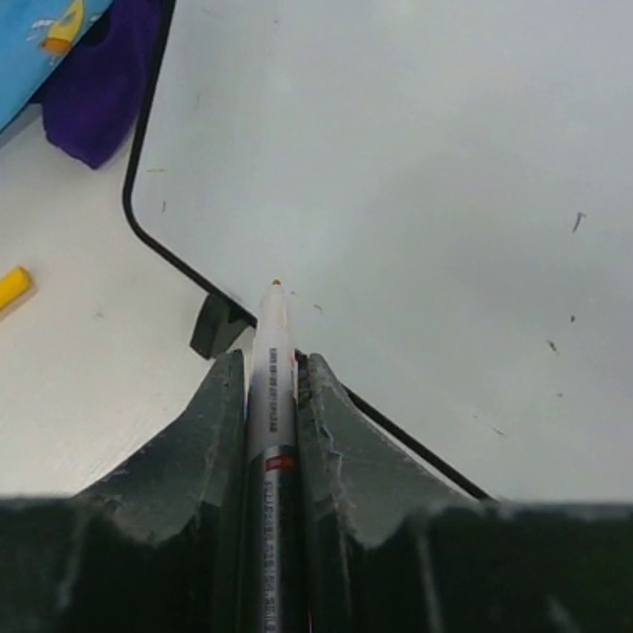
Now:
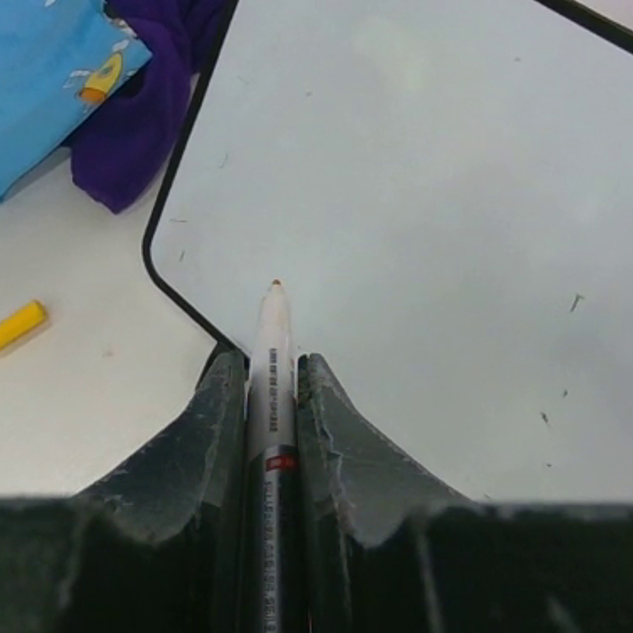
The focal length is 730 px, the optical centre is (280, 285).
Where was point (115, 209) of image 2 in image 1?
[93, 164]
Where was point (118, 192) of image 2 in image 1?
[94, 146]
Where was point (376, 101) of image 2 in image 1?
[349, 23]
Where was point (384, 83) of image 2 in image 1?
[357, 2]
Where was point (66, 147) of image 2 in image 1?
[36, 103]
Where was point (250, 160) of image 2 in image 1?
[223, 100]
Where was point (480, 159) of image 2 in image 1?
[466, 76]
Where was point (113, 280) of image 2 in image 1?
[97, 238]
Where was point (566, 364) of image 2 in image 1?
[571, 290]
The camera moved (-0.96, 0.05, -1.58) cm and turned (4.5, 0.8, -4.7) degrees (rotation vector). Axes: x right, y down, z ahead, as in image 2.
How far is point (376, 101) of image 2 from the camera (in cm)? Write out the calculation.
Match in image 1: (349, 23)
Lens distortion: small
Corrected for the turn = (349, 23) rotated by (-4.5, -0.8, 4.7) degrees = (356, 92)
Disparity in x = 356 - 376 = -20 px
Pixels from centre = 356 - 280 = 76 px
Depth = (focal length * move right - pixels from centre * move ahead) / disparity = (730 * (-0.96) - 76 * (-1.58)) / (-20) = (-700.8 - (-120.08)) / (-20) = -580.72 / (-20) = 29.0 cm
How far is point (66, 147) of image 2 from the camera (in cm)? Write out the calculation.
Match in image 1: (36, 103)
Lens distortion: small
Corrected for the turn = (36, 103) rotated by (-4.5, -0.8, 4.7) degrees = (42, 143)
Disparity in x = 42 - 66 = -24 px
Pixels from centre = 42 - 280 = -238 px
Depth = (focal length * move right - pixels from centre * move ahead) / disparity = (730 * (-0.96) - (-238) * (-1.58)) / (-24) = (-700.8 - 376.04) / (-24) = -1076.84 / (-24) = 44.9 cm
